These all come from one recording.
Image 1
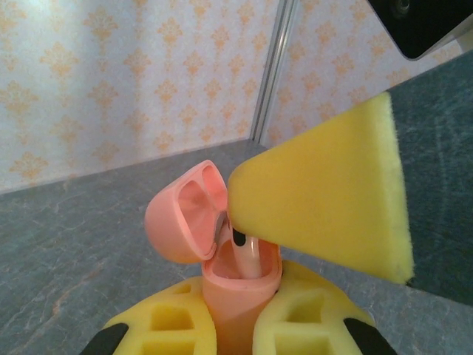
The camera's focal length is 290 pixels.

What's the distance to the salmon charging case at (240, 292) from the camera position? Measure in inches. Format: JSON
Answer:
{"estimate_in": 2.6}
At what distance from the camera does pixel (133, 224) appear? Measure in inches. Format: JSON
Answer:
{"estimate_in": 19.6}
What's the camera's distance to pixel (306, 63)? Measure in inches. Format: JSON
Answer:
{"estimate_in": 31.3}
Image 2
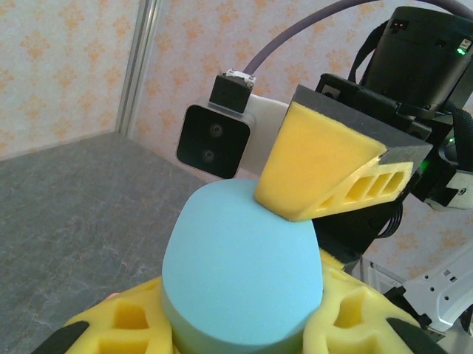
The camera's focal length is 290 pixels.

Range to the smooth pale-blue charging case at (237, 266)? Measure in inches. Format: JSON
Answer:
{"estimate_in": 2.7}
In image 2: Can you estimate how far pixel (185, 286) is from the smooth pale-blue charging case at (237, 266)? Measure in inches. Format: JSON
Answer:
{"estimate_in": 0.5}
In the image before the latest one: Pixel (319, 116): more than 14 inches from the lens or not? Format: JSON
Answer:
{"estimate": true}
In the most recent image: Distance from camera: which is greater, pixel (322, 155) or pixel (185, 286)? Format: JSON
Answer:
{"estimate": "pixel (322, 155)"}
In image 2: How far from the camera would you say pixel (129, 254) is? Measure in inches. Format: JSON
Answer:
{"estimate_in": 19.5}
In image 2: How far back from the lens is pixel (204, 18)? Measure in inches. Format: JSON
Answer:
{"estimate_in": 27.9}
